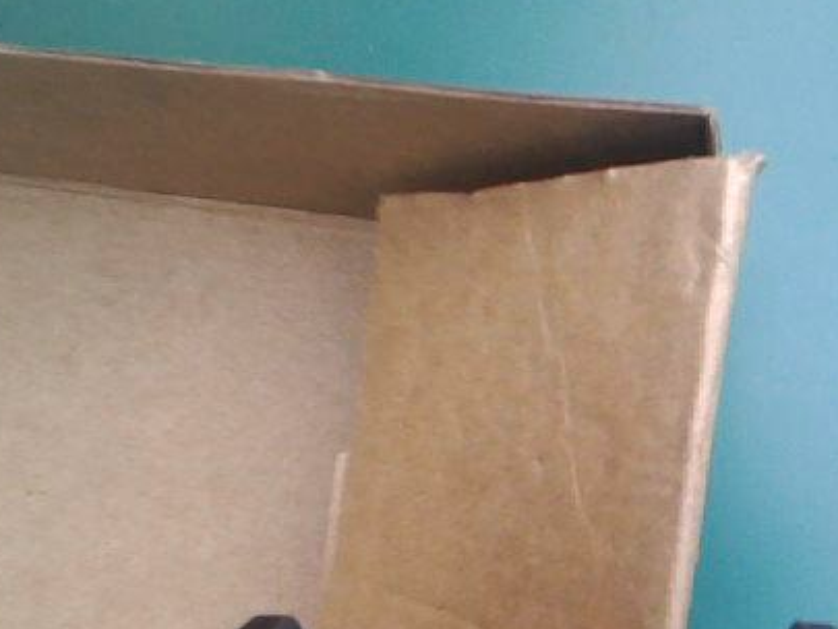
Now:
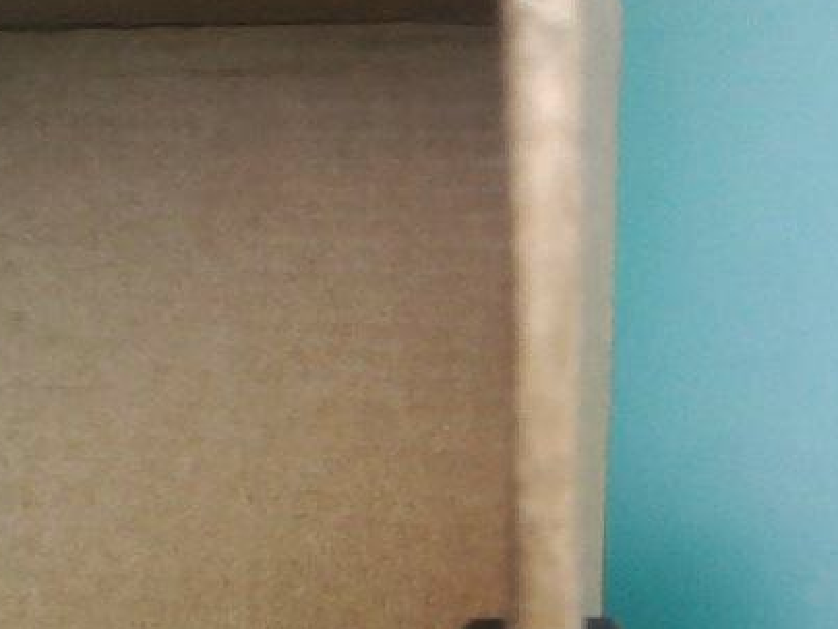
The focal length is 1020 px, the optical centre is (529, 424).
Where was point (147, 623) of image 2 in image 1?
out of view
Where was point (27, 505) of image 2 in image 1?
out of view
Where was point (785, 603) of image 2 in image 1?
[800, 498]
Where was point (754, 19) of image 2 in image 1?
out of view
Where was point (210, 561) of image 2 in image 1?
out of view
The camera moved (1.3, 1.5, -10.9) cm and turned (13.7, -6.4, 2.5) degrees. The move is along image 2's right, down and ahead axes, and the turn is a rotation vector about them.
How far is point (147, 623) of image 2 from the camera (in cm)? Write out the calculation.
In image 1: out of view, so can't triangulate
Depth by eye ≈ 18.3 cm
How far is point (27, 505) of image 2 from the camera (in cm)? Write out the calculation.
In image 1: out of view, so can't triangulate
Depth by eye ≈ 18.1 cm
